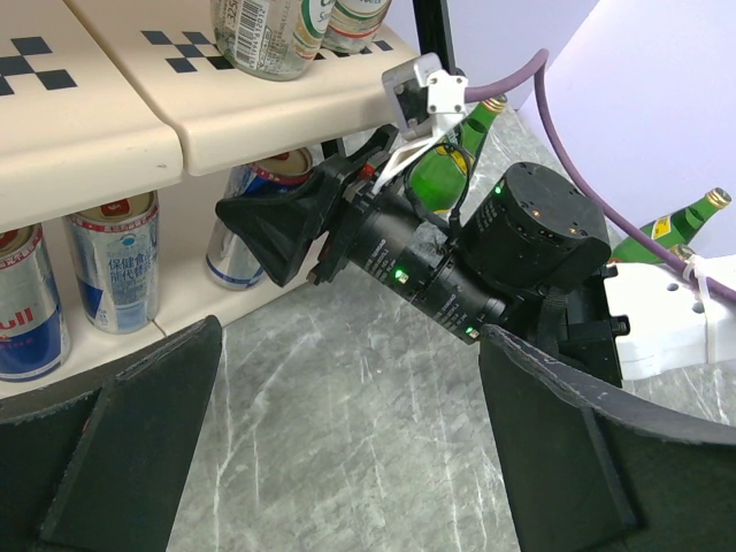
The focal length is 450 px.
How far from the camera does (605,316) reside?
0.914 feet

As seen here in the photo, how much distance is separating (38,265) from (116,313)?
8.7 cm

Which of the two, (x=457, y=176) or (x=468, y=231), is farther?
(x=457, y=176)

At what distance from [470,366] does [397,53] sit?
12.74 inches

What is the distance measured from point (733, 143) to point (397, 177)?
2.215 ft

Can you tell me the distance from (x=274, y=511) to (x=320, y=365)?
131mm

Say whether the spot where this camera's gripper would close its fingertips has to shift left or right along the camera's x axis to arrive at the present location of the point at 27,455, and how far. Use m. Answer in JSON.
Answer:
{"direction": "left", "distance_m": 0.044}

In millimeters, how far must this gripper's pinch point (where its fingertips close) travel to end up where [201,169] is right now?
120

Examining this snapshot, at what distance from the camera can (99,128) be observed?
19.1 centimetres

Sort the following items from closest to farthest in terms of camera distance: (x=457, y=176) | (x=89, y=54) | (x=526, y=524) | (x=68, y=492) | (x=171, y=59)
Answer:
(x=68, y=492) → (x=526, y=524) → (x=89, y=54) → (x=171, y=59) → (x=457, y=176)

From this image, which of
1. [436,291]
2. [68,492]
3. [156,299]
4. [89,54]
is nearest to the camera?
[68,492]

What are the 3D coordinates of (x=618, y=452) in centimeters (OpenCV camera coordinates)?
(3.8, 2.6, 6.8)

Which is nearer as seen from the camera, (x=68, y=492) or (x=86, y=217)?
(x=68, y=492)

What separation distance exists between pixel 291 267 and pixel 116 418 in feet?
0.719

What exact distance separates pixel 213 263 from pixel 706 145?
30.17 inches

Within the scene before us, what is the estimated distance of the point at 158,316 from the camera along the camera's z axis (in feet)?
1.194

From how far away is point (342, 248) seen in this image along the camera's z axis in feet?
0.954

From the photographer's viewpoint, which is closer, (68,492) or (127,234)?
(68,492)

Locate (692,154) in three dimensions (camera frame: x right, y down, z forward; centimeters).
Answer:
(52.9, -20.1, 72.0)

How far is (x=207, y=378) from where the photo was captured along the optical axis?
0.455 feet

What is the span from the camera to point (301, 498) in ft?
1.161

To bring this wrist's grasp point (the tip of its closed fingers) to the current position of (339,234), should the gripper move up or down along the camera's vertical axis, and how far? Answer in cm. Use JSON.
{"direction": "up", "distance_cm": 4.6}

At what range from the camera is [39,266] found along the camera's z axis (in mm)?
234

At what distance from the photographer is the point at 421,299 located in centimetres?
29.6

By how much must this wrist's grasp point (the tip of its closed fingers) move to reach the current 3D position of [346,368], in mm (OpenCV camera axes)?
(-13, 69, 287)

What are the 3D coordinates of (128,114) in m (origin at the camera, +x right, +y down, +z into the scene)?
(-0.108, -0.074, 0.202)

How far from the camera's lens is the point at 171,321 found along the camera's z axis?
368mm
